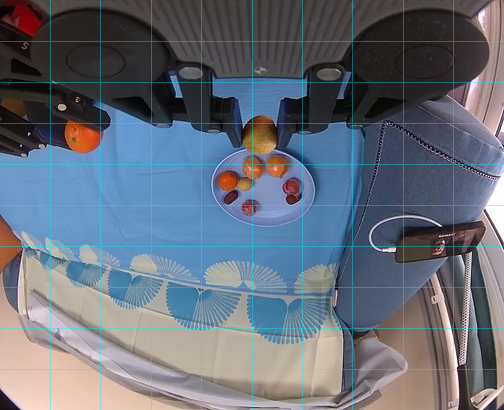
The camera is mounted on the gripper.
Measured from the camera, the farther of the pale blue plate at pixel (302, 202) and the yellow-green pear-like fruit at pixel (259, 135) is the pale blue plate.
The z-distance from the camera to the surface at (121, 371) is 566 mm.
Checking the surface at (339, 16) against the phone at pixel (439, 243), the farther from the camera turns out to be the phone at pixel (439, 243).
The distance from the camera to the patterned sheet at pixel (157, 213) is 565 mm.
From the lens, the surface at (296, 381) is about 555 mm away.
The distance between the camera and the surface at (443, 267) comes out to 700 mm.
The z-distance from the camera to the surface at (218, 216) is 553 mm.
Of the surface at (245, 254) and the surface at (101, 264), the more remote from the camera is the surface at (101, 264).
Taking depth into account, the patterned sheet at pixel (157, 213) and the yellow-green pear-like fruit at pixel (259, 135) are 511 mm apart.
